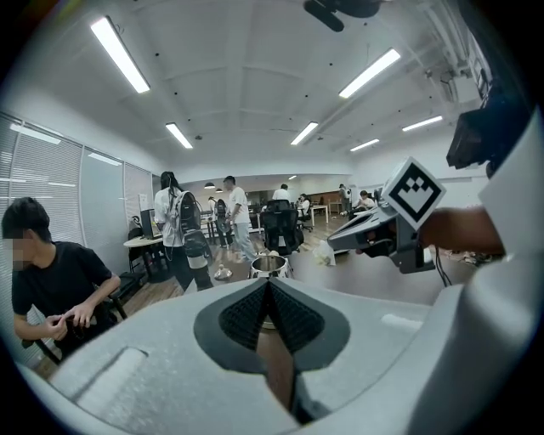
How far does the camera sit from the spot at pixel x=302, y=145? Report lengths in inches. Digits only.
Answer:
198.3
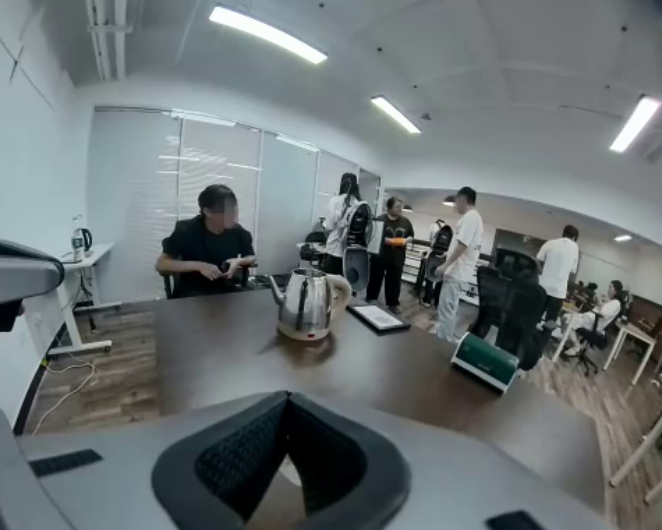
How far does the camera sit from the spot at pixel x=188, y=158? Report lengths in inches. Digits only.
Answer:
85.5
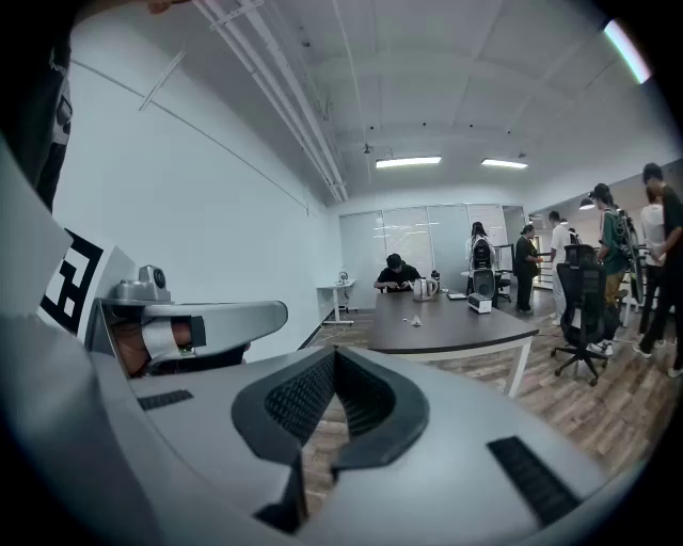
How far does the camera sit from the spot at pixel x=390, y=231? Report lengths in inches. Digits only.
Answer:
149.7
